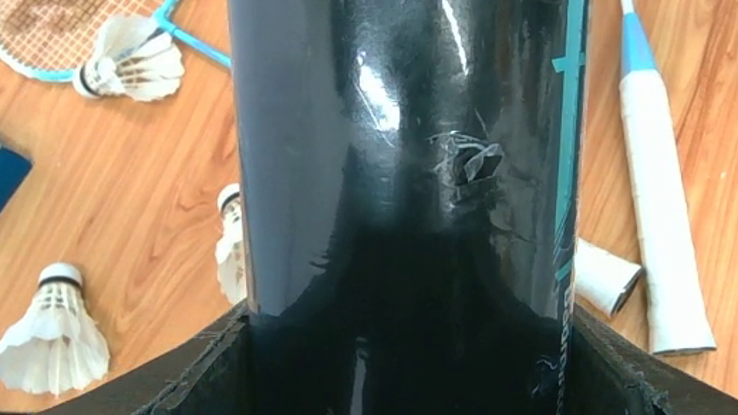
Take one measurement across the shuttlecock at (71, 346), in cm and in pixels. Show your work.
True span ≈ 5.9 cm
Endpoints: (22, 316), (107, 368)
Span in the image = √((107 − 22)² + (368 − 316)²) = 100 px
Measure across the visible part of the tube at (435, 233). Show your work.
True span ≈ 5.6 cm
Endpoints: (245, 233), (573, 233)
Span in the image = 573 − 245 = 328 px
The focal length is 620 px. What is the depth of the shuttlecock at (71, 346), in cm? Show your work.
Distance from the camera = focal length × true span ÷ span in the image = 620 × 5.9 ÷ 100 = 36.6 cm
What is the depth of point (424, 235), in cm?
9.1
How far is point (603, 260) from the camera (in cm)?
32.3
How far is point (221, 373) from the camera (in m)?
0.102
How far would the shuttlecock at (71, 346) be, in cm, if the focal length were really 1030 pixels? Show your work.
Distance from the camera = focal length × true span ÷ span in the image = 1030 × 5.9 ÷ 100 = 60.8 cm
